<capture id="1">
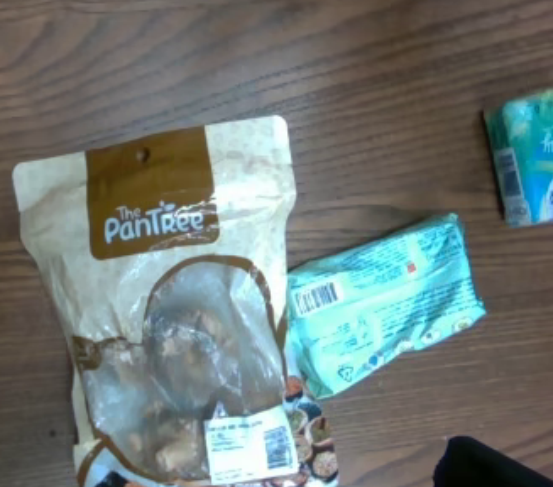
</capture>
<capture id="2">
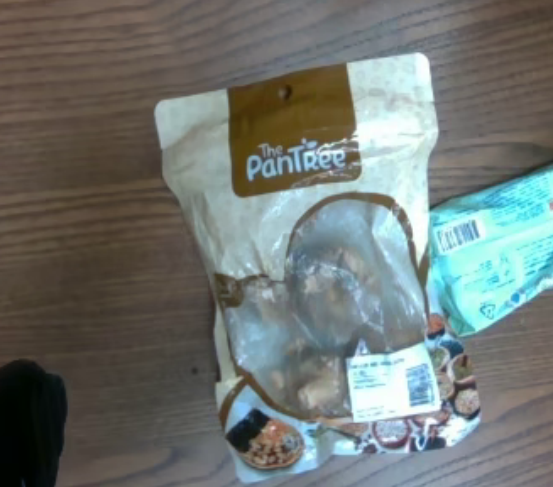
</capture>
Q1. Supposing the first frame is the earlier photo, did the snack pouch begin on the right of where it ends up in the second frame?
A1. No

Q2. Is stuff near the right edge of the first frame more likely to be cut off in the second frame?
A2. Yes

